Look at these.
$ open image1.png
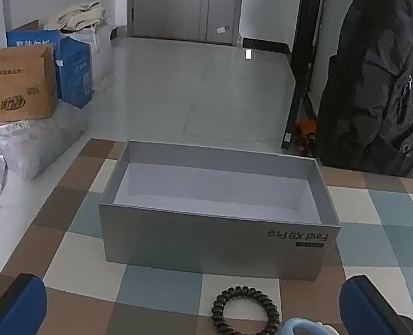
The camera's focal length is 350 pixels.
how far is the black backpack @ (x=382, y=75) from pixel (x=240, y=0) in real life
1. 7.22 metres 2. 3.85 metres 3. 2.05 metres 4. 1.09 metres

3

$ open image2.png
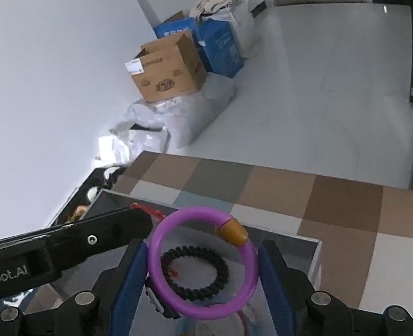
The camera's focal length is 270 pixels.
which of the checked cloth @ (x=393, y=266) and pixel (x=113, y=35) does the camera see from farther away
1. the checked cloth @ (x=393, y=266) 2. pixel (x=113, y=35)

2

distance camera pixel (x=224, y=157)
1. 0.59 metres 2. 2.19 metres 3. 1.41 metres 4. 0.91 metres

4

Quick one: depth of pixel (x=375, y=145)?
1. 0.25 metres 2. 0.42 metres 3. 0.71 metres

3

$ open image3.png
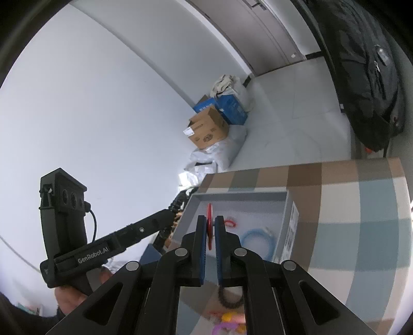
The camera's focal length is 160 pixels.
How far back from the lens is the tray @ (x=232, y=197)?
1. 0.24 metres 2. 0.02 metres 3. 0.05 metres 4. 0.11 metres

1

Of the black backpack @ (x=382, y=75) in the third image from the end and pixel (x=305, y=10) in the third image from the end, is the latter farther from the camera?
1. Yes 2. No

1

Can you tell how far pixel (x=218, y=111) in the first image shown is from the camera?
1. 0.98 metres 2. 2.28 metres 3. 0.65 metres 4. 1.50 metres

4

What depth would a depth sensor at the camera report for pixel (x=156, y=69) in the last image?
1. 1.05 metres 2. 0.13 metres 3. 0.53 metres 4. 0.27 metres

1

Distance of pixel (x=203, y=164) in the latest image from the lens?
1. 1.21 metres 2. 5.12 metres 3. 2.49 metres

1

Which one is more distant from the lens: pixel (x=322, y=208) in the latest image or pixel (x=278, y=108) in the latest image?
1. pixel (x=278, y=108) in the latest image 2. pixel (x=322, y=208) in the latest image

1

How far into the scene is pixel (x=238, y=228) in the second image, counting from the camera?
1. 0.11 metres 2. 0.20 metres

1

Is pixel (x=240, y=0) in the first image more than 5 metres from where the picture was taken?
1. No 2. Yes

1

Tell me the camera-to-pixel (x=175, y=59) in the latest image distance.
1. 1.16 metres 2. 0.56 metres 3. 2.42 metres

1

